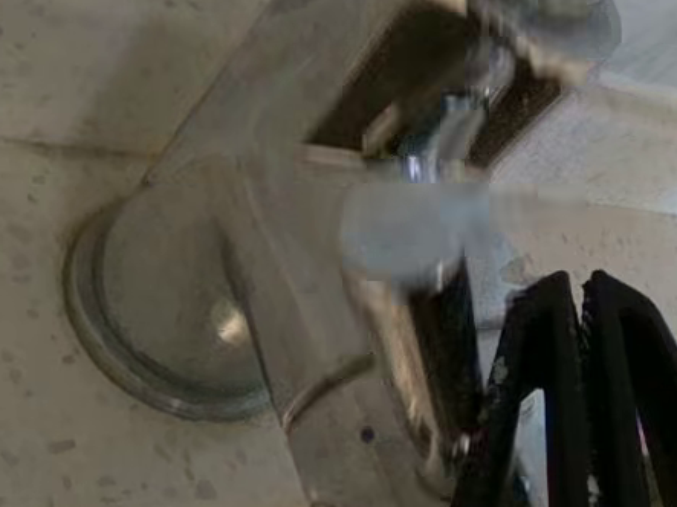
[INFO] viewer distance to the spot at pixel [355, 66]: 5.8 in.
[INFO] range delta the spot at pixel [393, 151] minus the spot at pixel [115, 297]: -1.9 in.
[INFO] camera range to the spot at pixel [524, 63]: 5.7 in.
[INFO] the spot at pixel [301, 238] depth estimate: 6.1 in.
